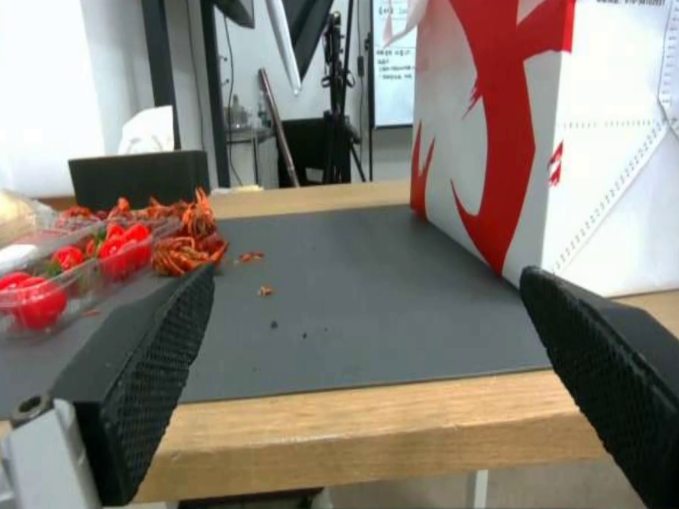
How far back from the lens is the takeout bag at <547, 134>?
9.8 inches

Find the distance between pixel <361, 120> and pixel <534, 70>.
96.7 inches

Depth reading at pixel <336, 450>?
6.9 inches

